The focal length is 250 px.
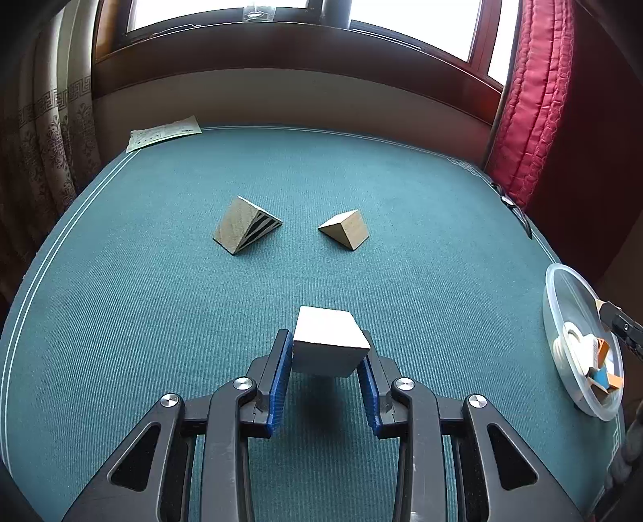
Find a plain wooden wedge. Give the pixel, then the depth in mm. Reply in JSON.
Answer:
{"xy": [346, 230], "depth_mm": 207}

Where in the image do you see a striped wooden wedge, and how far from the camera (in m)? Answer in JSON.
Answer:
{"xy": [246, 226], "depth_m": 0.184}

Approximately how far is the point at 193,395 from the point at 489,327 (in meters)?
0.23

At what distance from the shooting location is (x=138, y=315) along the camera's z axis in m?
0.14

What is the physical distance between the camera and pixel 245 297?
0.16 m

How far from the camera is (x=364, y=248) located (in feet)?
0.71

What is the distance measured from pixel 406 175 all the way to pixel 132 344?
1.291ft

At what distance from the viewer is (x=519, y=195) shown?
39.9 cm

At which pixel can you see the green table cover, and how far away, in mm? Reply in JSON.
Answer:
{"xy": [161, 321], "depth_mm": 138}

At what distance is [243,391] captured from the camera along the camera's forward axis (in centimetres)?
7.3

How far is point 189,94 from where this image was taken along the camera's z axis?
37.5cm

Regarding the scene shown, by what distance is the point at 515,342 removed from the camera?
169mm

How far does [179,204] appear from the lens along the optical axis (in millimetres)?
220

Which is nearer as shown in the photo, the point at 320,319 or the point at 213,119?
the point at 320,319

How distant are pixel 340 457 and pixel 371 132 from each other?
584 mm

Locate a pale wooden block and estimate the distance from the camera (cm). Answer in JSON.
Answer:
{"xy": [330, 341], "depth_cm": 9.5}

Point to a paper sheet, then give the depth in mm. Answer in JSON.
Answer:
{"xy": [163, 133], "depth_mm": 338}

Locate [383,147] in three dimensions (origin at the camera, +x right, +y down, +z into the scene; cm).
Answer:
(11.8, -23.4, 41.9)

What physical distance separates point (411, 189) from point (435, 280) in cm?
17.0

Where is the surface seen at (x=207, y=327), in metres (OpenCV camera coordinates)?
(-0.072, 0.036, 0.143)

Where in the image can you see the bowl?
(563, 297)

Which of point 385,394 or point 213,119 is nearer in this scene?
point 385,394

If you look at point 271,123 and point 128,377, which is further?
point 271,123
